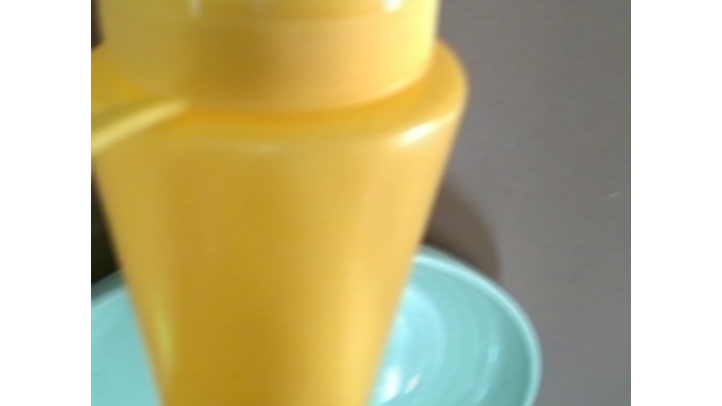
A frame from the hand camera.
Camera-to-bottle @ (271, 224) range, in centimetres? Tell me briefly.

Looks like 7.3 centimeters.

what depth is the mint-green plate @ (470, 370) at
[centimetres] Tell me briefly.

It's roughly 29.5 centimeters from the lens.

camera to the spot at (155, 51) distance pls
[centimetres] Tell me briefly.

About 7.1 centimeters.

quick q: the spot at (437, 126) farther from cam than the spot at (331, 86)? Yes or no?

Yes.

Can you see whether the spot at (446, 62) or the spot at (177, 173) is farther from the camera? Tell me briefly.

The spot at (446, 62) sits farther back.

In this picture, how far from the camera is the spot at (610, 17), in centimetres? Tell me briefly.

Approximately 21.0 centimeters.

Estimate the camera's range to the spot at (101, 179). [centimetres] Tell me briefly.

7.5 centimeters from the camera.

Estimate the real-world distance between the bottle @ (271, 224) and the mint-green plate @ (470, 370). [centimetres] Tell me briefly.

I get 23.8 centimeters.

